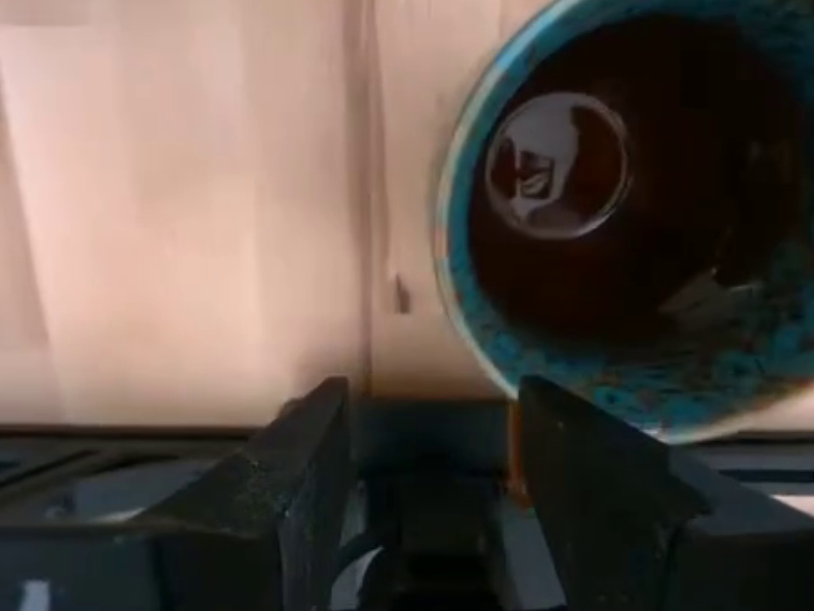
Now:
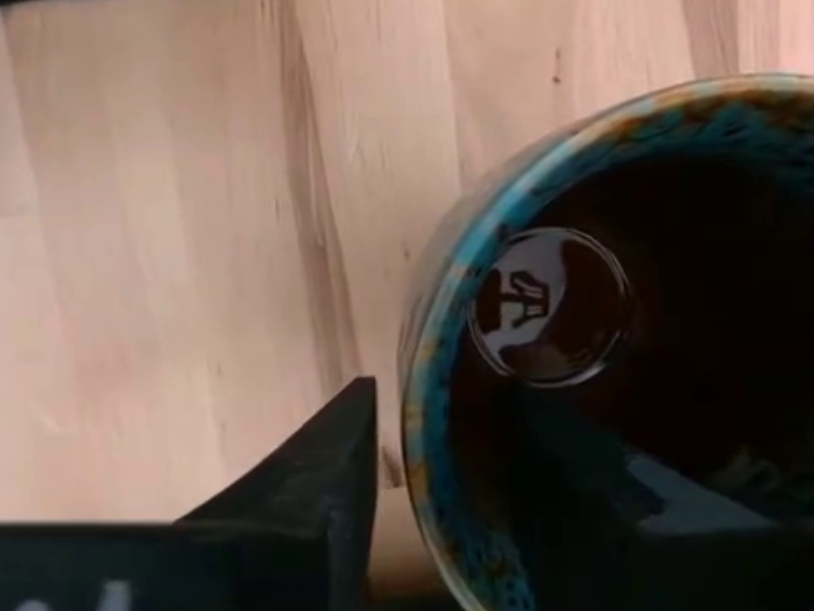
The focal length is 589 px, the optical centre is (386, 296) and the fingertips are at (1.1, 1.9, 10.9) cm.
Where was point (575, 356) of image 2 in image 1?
[578, 212]
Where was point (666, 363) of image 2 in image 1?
[653, 226]
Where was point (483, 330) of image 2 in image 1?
[499, 183]
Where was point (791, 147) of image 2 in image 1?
[777, 12]
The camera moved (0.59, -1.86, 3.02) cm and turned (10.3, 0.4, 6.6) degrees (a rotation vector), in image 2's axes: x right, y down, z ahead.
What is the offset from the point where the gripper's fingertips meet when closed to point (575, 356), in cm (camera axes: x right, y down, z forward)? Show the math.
Match in image 1: (578, 212)
Lens distortion: small
Corrected for the turn = (578, 212) rotated by (-10.3, -0.4, -6.6) degrees = (566, 297)
Disparity in y = 297 − 356 = -59 px
Pixels from centre = 297 − 296 = 1 px
Depth = (focal length × move down − pixels from centre × move ahead) ÷ disparity = (589 × (-1.86) − 1 × 3.02) ÷ (-59) = (-1095.54 − 3.02) ÷ (-59) = -1098.56 ÷ (-59) = 18.6 cm
Right of the camera = (x − centre x) × depth ÷ focal length = (575 − 386) × 18.6 ÷ 589 = 6.0 cm
Down from the camera = (y − centre y) × depth ÷ focal length = (356 − 296) × 18.6 ÷ 589 = 1.9 cm
From the fingertips = (right, down, depth) − fingertips = (6.0, 1.9, 18.6) − (1.1, 1.9, 10.9) = (4.9, 0.0, 7.7) cm
Is that point where the fingertips would close? no
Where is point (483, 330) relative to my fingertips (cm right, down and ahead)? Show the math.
Match in image 1: (499, 183)
Lens distortion: small
Corrected for the turn = (499, 183) rotated by (-10.3, -0.4, -6.6) degrees = (485, 278)
Disparity in y = 278 − 330 = -52 px
Pixels from centre = 278 − 296 = -18 px
Depth = (focal length × move down − pixels from centre × move ahead) ÷ disparity = (589 × (-1.86) − (-18) × 3.02) ÷ (-52) = (-1095.54 − (-54.36)) ÷ (-52) = -1041.18 ÷ (-52) = 20.0 cm
Right of the camera = (x − centre x) × depth ÷ focal length = (483 − 386) × 20.0 ÷ 589 = 3.3 cm
Down from the camera = (y − centre y) × depth ÷ focal length = (330 − 296) × 20.0 ÷ 589 = 1.2 cm
From the fingertips = (right, down, depth) − fingertips = (3.3, 1.2, 20.0) − (1.1, 1.9, 10.9) = (2.2, -0.7, 9.1) cm
Is that point where the fingertips would close? no
